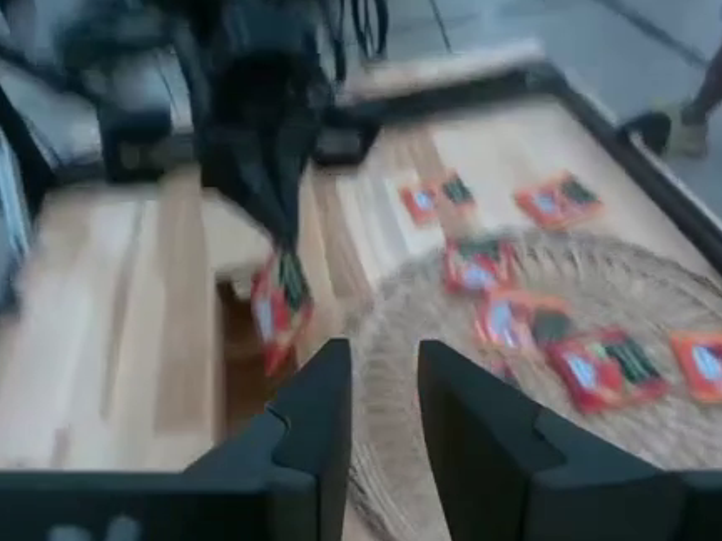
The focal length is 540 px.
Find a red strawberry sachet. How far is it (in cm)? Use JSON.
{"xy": [281, 299], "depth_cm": 33.5}
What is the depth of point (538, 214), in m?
0.589
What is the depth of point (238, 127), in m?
0.335
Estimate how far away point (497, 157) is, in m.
0.673
